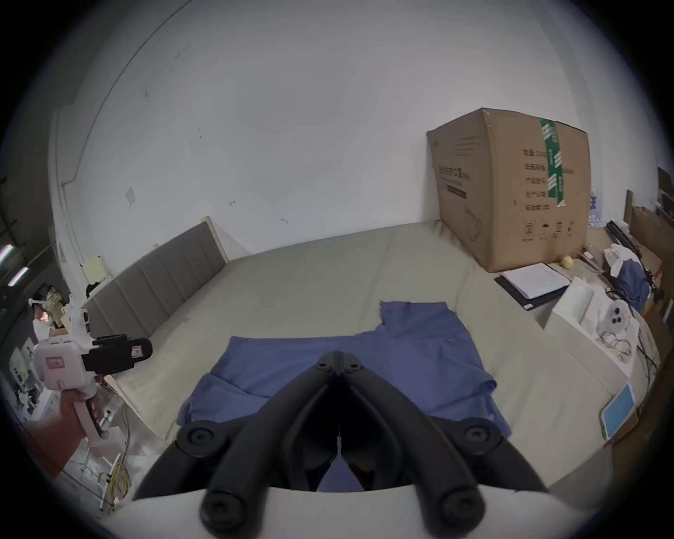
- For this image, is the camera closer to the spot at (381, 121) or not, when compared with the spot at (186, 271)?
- Yes.
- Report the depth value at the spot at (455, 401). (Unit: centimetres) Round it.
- 25 cm.
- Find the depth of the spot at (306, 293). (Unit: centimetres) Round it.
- 69 cm.
